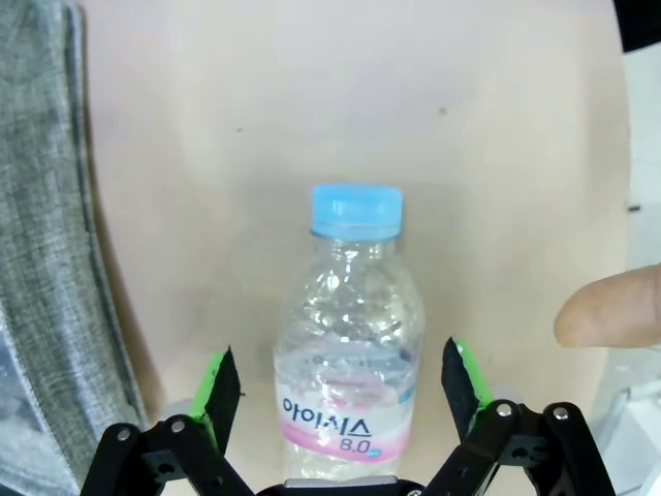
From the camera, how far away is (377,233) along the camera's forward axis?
0.390 feet

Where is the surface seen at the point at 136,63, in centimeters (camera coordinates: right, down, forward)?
(-9.3, -9.7, 15.1)

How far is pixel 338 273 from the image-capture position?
0.127 m

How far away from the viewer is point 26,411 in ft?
0.557

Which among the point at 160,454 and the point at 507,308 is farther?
the point at 507,308

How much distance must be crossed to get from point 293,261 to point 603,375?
6.87 inches

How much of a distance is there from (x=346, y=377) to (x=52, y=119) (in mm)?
177

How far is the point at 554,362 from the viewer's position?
160mm

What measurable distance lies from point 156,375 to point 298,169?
14.1 cm

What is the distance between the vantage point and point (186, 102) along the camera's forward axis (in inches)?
6.05

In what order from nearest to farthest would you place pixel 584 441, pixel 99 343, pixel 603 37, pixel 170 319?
pixel 584 441, pixel 603 37, pixel 99 343, pixel 170 319

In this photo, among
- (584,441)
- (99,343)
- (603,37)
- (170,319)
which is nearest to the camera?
(584,441)

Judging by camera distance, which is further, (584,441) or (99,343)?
(99,343)

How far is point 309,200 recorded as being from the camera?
6.22 inches

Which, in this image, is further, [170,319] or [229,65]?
[170,319]

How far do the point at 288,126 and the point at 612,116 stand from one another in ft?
0.480

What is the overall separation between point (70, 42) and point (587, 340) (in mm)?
305

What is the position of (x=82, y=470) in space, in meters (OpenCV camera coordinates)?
(-0.119, 0.101, 0.136)

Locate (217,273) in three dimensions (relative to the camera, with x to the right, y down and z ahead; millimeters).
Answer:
(-52, 6, 173)

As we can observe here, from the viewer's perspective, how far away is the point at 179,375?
0.636ft

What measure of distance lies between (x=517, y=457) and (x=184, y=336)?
0.163 meters

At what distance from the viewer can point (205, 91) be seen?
0.496 ft

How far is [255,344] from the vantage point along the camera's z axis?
180 millimetres
